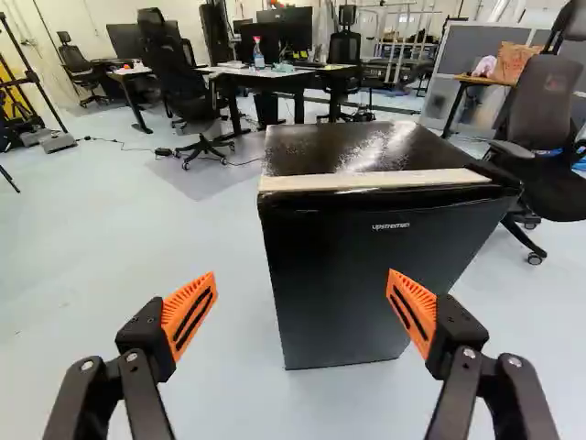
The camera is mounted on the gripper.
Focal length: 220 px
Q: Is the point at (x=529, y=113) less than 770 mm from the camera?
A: no
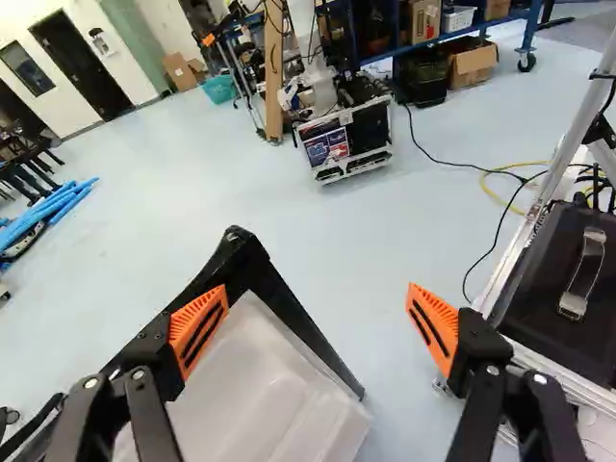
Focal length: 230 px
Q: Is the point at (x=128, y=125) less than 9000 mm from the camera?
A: yes
